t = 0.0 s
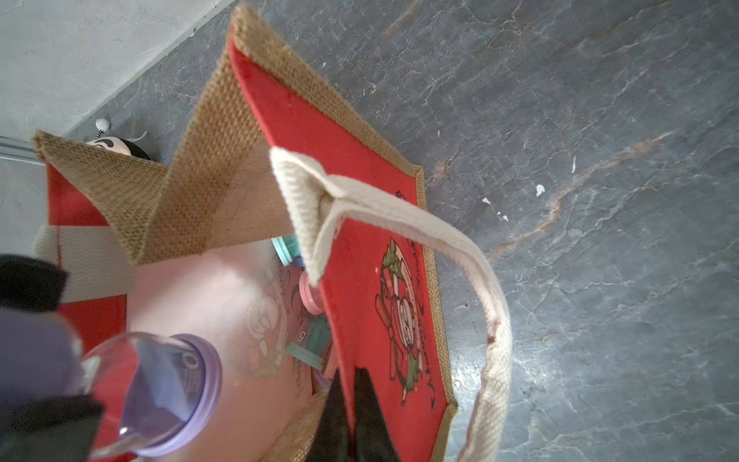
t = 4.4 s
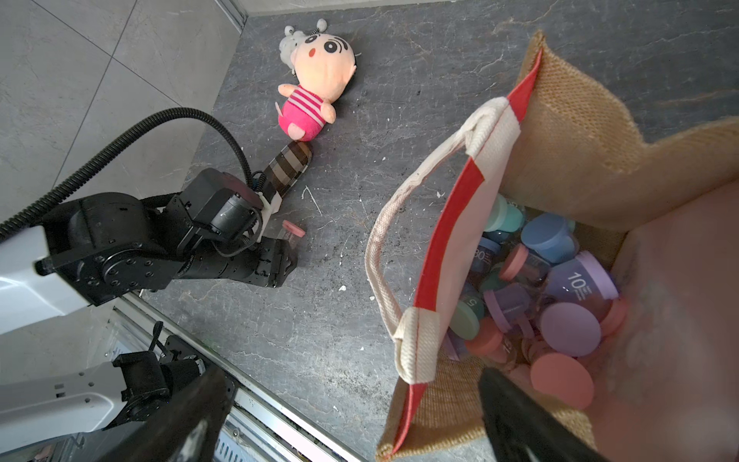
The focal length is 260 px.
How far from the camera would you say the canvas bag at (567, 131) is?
It's about 16.5 cm away.
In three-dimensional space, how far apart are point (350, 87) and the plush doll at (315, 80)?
The distance is about 8.9 cm.
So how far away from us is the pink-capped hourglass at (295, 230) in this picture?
Roughly 46.3 cm from the viewpoint.
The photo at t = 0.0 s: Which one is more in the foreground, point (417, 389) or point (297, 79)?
It looks like point (297, 79) is nearer.
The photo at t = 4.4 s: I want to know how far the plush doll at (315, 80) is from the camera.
The camera is 43.6 cm from the plush doll at (315, 80).
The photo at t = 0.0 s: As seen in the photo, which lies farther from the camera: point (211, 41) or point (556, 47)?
Point (211, 41) is more distant.
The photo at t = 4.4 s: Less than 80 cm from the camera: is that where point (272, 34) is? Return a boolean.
true
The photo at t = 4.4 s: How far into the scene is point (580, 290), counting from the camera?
23.1 cm or so.
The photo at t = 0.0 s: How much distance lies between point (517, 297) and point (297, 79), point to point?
About 27.1 cm apart.
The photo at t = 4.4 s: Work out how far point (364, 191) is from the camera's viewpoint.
It's about 44.5 cm away.
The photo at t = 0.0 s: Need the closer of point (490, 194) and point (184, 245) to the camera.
The closer one is point (184, 245).
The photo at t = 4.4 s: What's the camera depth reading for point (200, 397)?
Point (200, 397) sits about 7.7 cm away.
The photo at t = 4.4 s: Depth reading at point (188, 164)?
The depth is 68.2 cm.
